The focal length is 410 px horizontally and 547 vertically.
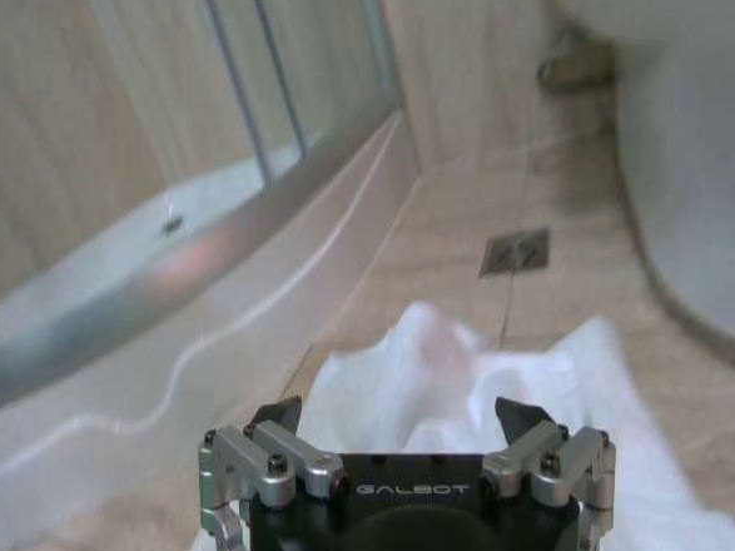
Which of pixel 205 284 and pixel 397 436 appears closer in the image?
pixel 397 436

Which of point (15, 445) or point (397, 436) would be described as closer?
point (397, 436)

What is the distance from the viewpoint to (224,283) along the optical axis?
0.56 m

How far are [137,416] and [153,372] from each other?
50 mm

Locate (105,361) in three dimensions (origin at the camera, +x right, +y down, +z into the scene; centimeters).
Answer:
(-33.2, 8.1, 52.2)

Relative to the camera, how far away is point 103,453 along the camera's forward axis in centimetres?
54.6

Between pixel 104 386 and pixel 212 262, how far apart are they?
6.97 inches

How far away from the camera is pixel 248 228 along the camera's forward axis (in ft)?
1.92

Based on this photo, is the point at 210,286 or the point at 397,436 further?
the point at 210,286

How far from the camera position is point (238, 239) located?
57.8 centimetres

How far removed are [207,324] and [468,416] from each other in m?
0.38

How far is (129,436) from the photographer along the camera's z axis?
545 mm

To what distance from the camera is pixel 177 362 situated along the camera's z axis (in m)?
0.55

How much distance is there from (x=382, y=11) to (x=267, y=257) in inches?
20.79

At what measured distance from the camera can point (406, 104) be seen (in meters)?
0.94

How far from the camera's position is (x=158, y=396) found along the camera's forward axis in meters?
0.55

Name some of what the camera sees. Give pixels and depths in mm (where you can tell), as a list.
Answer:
- little floor drain [517, 252]
- cloth [475, 380]: 342 mm

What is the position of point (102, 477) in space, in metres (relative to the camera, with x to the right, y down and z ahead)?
(-0.358, 0.204, 0.553)
